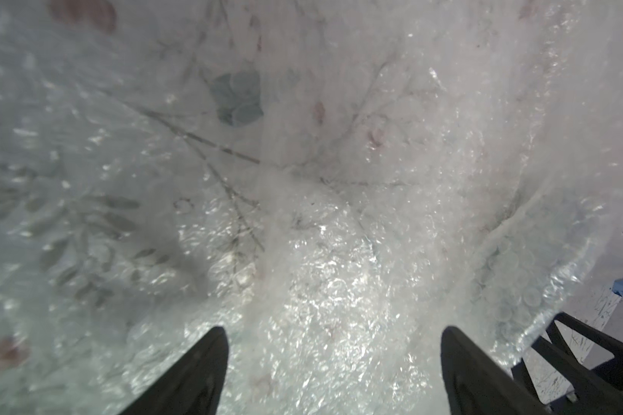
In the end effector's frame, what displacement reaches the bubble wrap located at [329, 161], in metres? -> Expressed in the hand's own frame, the displacement to the bubble wrap located at [329, 161] is 0.006 m left, 0.050 m up and 0.045 m forward.
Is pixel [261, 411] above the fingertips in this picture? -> No.
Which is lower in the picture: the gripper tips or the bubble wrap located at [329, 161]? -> The gripper tips are lower in the picture.
